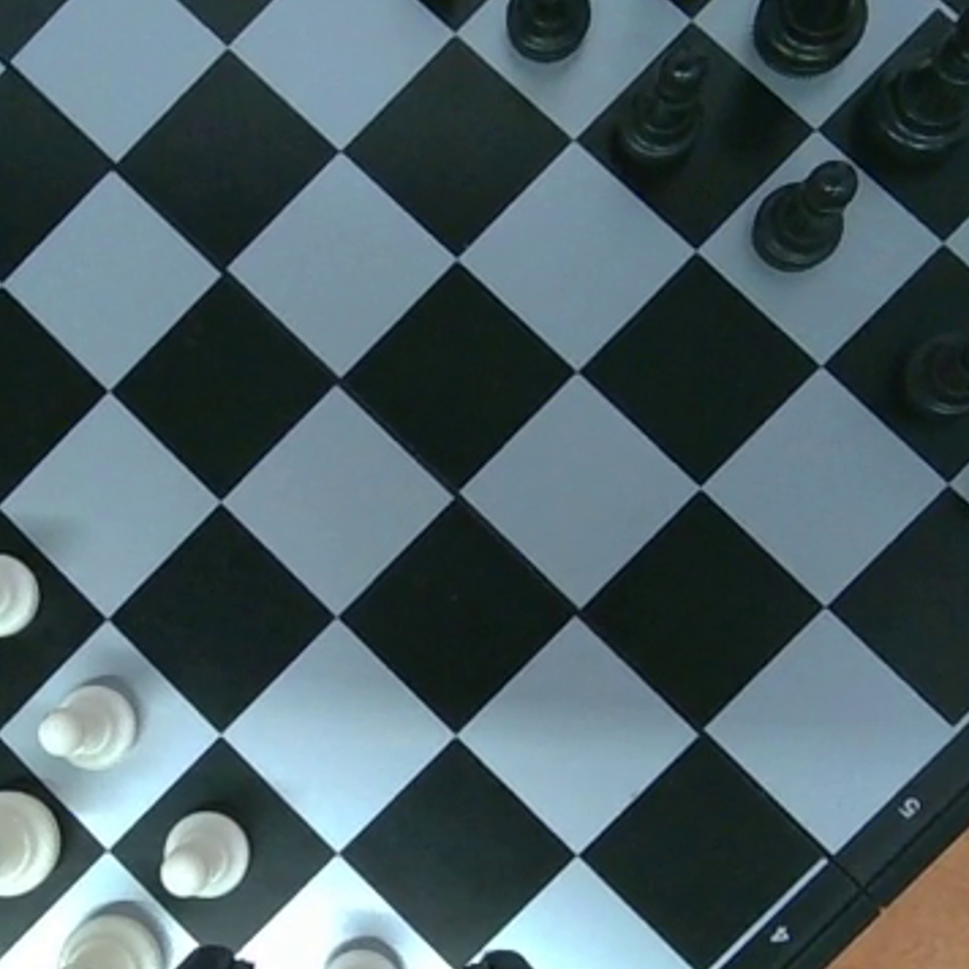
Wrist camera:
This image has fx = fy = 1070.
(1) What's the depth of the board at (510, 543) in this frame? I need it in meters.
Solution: From where the picture was taken, the board at (510, 543) is about 0.200 m away.
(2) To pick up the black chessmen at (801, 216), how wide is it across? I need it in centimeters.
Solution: The width of the black chessmen at (801, 216) is 1.5 cm.
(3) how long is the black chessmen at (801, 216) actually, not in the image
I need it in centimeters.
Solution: The object referred to as the black chessmen at (801, 216) is roughly 2.2 cm long.
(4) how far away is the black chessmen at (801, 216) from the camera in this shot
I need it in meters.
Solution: The distance from the camera to the black chessmen at (801, 216) is 0.187 m.
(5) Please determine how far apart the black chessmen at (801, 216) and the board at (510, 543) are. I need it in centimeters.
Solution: The vector from the black chessmen at (801, 216) to the board at (510, 543) has a length of 7.7 cm.
